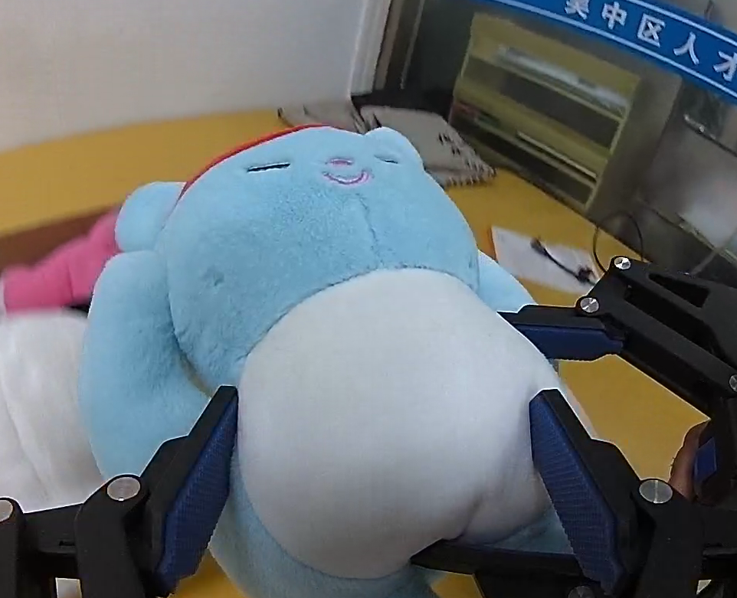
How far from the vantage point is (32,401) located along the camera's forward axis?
8.14 inches

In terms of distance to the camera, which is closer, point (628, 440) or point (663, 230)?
point (628, 440)

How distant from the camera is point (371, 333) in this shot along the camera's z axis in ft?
0.36

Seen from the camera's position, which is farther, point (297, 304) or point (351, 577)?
point (297, 304)

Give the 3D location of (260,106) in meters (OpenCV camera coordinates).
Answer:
(-0.242, -0.419, 0.954)

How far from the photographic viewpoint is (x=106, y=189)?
0.61 metres

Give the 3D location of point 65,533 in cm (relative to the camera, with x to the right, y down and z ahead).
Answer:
(-5.3, 4.2, 6.3)

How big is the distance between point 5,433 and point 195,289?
7.02 inches

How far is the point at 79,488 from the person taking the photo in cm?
21.9

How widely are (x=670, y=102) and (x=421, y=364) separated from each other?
2.674 feet

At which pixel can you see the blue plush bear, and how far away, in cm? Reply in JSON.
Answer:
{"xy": [319, 292], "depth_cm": 12.0}

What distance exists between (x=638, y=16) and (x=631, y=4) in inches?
1.01

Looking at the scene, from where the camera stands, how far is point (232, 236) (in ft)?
0.42

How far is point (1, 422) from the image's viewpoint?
0.19 m

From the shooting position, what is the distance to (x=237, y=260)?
0.13 metres

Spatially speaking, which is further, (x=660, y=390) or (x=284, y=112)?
(x=284, y=112)

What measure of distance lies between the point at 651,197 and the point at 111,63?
3.347 ft

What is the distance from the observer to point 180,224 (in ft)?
0.46
